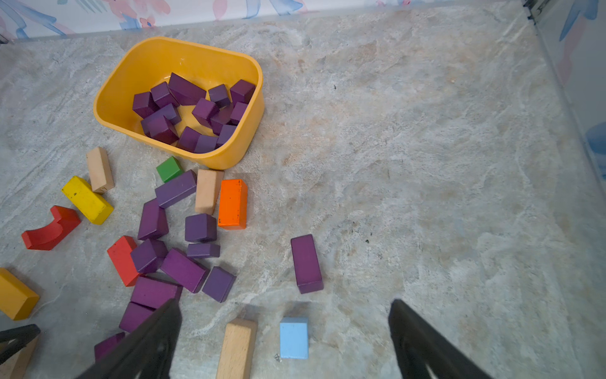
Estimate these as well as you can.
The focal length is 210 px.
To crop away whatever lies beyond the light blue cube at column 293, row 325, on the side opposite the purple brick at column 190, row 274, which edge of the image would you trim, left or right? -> right
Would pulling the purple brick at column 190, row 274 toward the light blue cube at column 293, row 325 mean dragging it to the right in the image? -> yes
